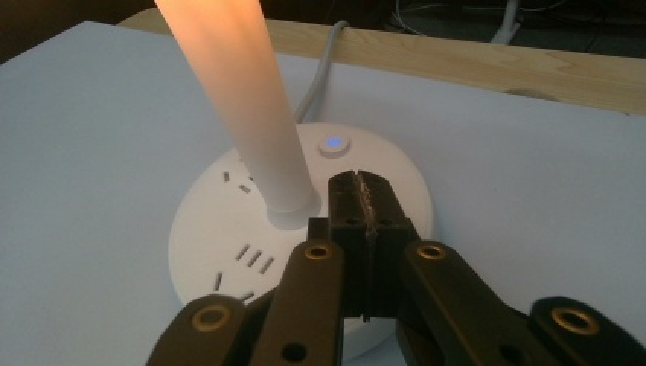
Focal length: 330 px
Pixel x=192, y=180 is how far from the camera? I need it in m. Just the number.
0.209
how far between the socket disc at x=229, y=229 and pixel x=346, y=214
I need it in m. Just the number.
0.073
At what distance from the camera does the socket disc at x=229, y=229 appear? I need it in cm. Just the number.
14.1
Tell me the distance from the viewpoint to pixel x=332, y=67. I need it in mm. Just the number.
268
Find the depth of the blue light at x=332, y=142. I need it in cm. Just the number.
16.3
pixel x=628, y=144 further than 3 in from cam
yes
